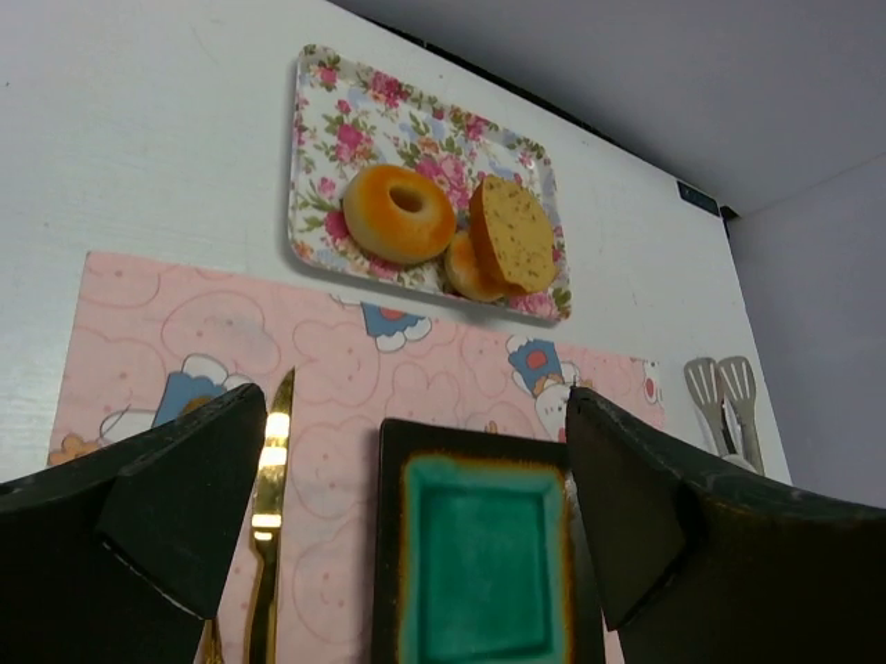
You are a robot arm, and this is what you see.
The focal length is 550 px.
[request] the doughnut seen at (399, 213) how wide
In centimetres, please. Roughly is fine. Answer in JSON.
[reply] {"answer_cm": 9}
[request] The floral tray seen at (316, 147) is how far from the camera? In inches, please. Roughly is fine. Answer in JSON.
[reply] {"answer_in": 18}
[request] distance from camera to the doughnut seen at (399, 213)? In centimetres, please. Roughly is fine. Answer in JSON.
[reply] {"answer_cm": 42}
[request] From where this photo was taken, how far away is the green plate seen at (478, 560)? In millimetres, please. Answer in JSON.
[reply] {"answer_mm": 407}
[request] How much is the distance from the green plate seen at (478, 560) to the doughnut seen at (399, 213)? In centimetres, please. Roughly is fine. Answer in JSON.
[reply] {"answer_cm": 27}
